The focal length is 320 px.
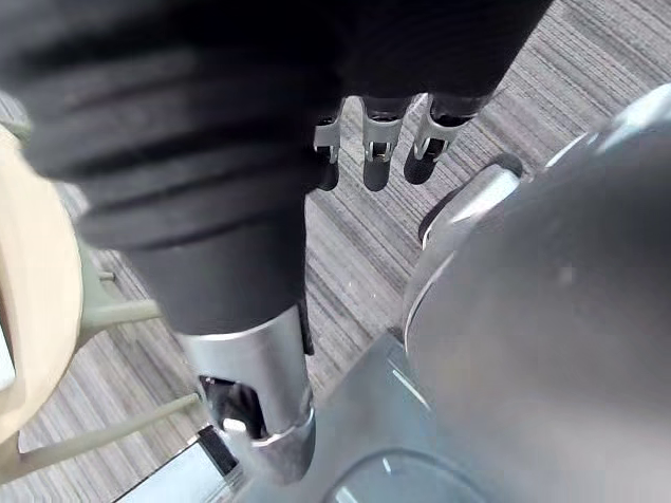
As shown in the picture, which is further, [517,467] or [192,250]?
[517,467]

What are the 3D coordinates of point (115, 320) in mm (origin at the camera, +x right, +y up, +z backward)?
(-239, -75, -340)

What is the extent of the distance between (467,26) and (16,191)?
450mm

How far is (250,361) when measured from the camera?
0.196 ft

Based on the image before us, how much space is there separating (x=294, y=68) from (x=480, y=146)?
1.937ft

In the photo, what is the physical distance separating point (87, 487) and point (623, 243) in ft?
4.590

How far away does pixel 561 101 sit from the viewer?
52.0 centimetres

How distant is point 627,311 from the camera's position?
3.51 inches

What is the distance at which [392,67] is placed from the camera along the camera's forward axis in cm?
6.9

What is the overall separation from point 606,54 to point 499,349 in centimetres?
61.7

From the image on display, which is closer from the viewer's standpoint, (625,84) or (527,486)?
(527,486)

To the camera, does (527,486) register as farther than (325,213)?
No

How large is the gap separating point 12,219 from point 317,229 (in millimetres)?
451

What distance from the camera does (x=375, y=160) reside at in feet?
0.630

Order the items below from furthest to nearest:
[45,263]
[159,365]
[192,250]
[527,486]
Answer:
[159,365]
[45,263]
[527,486]
[192,250]

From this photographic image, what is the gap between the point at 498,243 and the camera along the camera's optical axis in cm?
12.7

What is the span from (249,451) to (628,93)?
26.94 inches

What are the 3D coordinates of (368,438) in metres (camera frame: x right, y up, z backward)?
(0.032, -0.186, -0.315)

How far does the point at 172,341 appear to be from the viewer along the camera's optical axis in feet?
2.555

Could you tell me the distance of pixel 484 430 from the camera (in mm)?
137

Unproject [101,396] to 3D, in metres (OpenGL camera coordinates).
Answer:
(-0.657, -0.408, -0.867)

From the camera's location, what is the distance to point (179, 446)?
794mm

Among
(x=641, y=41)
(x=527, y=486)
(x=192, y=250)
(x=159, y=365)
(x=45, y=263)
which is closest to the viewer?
(x=192, y=250)
